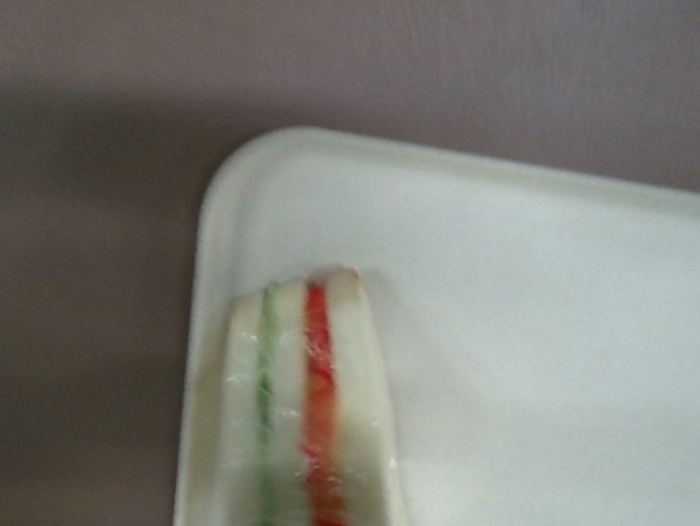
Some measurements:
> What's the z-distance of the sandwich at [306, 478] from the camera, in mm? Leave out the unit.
209
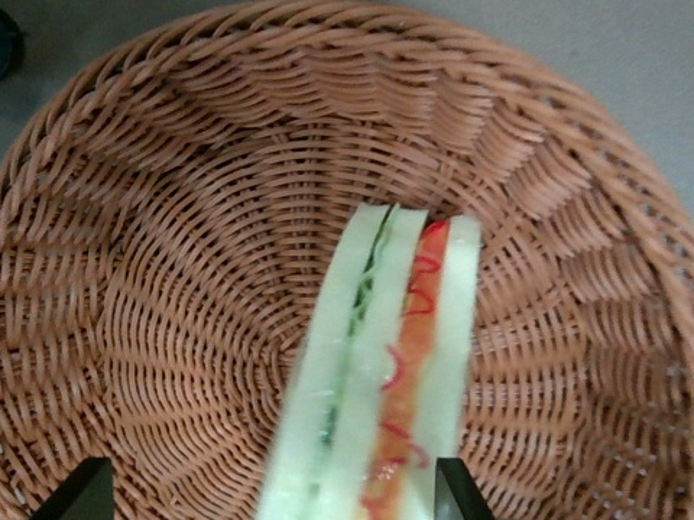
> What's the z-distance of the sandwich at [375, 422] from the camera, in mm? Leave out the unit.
153
